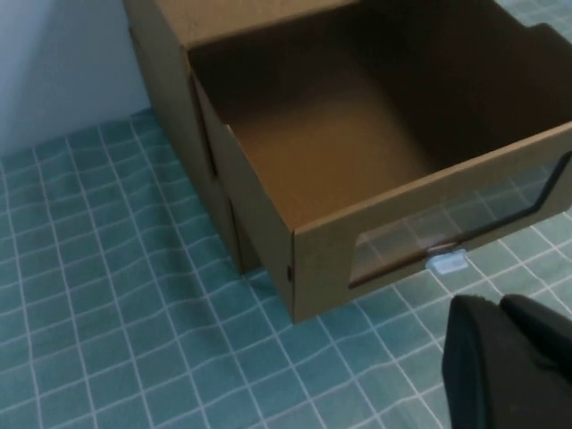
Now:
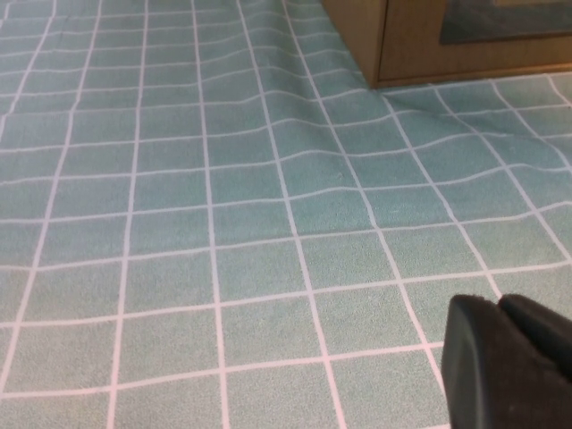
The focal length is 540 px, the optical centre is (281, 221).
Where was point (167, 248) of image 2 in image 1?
out of view
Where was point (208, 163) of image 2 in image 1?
[142, 386]
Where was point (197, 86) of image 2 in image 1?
[115, 304]
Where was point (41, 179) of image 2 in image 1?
out of view
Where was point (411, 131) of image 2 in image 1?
[273, 317]
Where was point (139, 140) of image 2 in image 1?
[88, 377]
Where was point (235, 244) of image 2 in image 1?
out of view
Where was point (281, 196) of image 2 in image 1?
[197, 405]
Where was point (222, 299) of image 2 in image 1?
out of view
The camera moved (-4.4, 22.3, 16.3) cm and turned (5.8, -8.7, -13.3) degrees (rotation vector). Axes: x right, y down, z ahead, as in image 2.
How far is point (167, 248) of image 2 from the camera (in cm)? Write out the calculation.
Same point in image 1: out of view, so can't triangulate
Depth by eye ≈ 29.8 cm
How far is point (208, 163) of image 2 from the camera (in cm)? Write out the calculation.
Same point in image 1: (142, 386)
Lens distortion: small
Without the rotation = (142, 386) rotated by (-5.8, 8.7, 13.3) degrees = (183, 413)
Parallax in y = 413 - 163 = 250 px
Pixels from centre = 413 - 221 = 192 px
Depth = (focal length · move down - pixels from centre · move ahead) / parallax = (540 · 22.3 - 192 · 16.3) / 250 = (12042 - 3129.6) / 250 = 8912.4 / 250 = 35.6 cm
